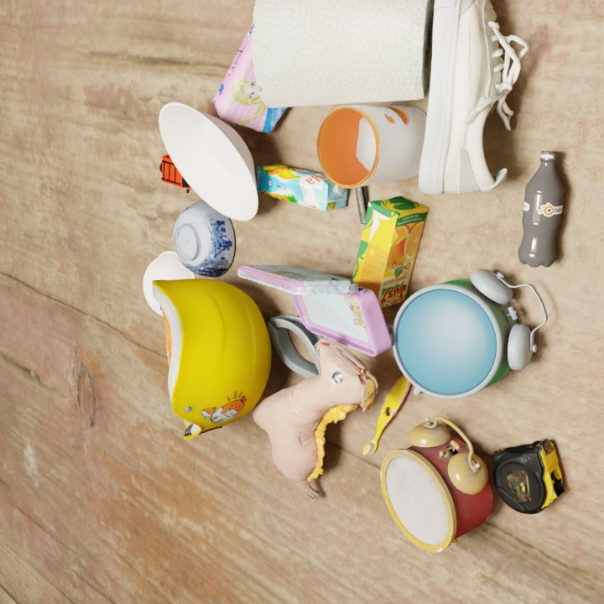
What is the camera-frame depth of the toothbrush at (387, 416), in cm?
94.1
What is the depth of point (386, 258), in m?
0.84
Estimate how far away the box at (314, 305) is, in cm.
88.1
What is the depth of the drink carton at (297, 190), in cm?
94.1
